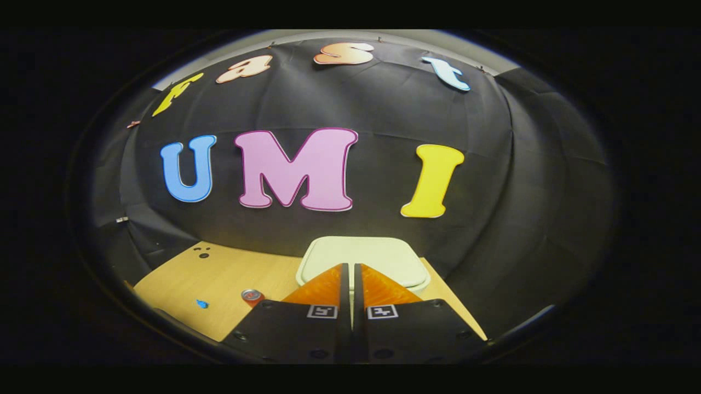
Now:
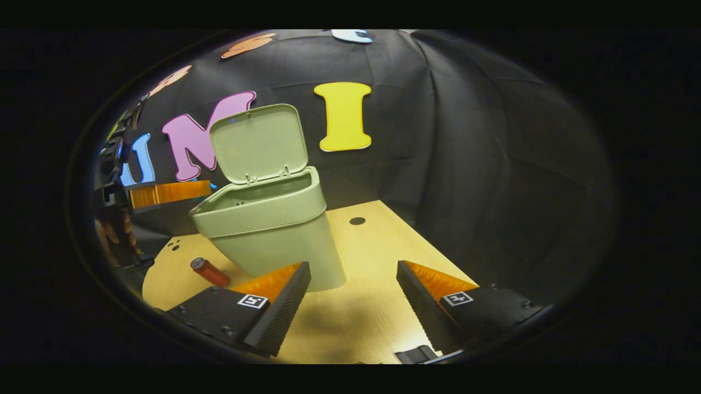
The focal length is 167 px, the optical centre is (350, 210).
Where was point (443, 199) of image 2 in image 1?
[480, 266]
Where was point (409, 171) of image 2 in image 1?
[461, 238]
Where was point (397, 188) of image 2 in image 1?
[446, 252]
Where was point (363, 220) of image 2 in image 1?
hidden
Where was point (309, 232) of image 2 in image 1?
hidden
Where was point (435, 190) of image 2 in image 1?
[475, 257]
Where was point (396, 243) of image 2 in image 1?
hidden
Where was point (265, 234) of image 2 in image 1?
hidden
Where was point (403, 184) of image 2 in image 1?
[452, 248]
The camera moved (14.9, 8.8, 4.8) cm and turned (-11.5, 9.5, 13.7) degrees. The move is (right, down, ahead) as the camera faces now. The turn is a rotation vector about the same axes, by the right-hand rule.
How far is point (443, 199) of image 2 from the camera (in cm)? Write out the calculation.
In image 1: (480, 266)
Lens distortion: too large to triangulate
Depth ~ 58.7 cm
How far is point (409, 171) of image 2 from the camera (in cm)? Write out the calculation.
In image 1: (461, 238)
Lens distortion: too large to triangulate
Depth ~ 62.7 cm
